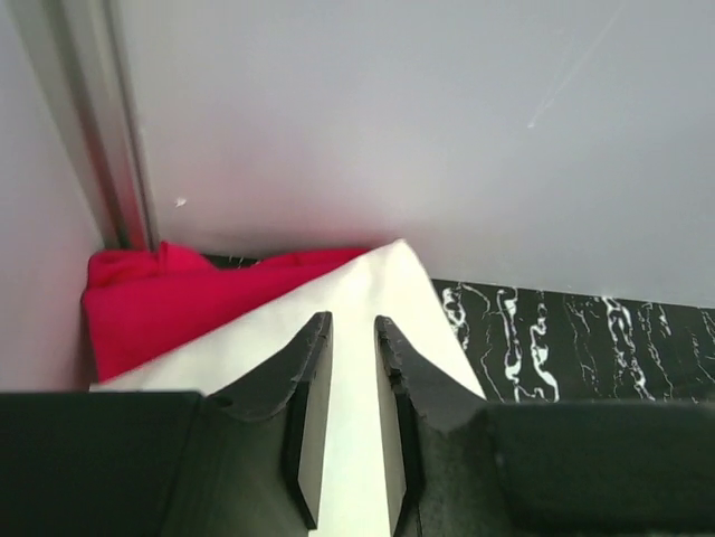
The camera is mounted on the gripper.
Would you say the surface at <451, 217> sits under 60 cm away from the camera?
Yep

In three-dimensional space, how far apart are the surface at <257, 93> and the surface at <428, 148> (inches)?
4.4

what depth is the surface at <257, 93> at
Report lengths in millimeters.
234

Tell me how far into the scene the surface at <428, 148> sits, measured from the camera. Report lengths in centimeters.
28.1

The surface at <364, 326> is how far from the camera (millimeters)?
321

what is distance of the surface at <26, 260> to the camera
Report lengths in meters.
0.191

